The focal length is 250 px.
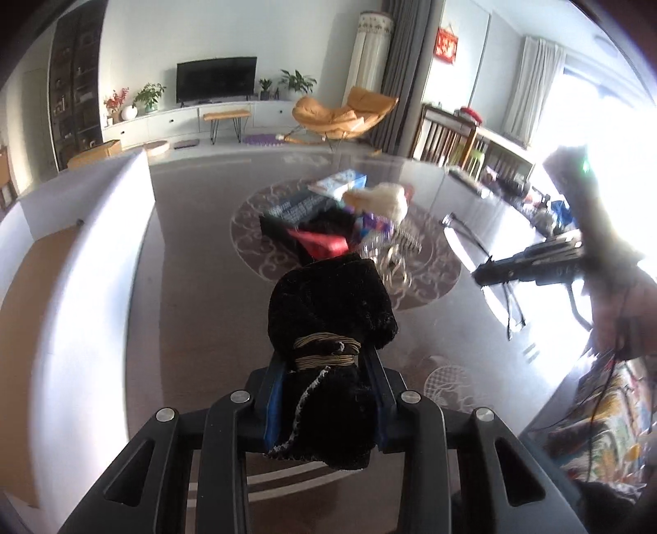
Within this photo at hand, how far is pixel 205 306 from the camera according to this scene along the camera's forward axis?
23.4 cm

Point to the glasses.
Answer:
[475,240]

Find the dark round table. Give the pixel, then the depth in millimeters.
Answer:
(197, 288), 246 millimeters

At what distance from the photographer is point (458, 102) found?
2036 millimetres

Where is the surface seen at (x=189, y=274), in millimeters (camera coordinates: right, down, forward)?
(-150, -13, 258)

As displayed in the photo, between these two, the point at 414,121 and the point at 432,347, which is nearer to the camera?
the point at 432,347

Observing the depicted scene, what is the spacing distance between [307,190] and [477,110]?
137.93 inches

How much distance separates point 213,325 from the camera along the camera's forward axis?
0.726ft

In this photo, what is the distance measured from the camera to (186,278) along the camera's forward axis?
0.831ft

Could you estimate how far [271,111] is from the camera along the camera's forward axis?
225.4 cm

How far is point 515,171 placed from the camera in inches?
93.72

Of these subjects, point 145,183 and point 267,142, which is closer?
point 145,183

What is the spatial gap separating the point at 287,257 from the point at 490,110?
12.655ft

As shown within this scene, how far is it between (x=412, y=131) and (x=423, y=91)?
1.649ft

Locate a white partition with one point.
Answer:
(82, 267)

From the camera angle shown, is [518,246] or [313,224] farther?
[518,246]

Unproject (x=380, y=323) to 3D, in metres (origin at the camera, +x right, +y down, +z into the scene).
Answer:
(0.028, 0.018, 0.118)

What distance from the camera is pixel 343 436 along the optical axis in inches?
3.25

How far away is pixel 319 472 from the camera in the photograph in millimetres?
150

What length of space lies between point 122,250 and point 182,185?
0.258 m
